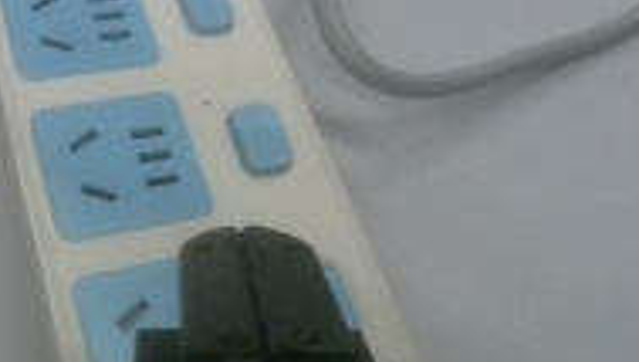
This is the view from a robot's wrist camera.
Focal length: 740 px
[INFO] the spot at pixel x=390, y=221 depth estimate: 20.5 cm
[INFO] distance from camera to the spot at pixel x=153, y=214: 15.0 cm
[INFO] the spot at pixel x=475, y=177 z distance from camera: 22.2 cm
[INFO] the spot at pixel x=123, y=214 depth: 14.8 cm
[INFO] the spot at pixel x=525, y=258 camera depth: 21.2 cm
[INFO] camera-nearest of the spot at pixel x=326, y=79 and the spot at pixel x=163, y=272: the spot at pixel x=163, y=272
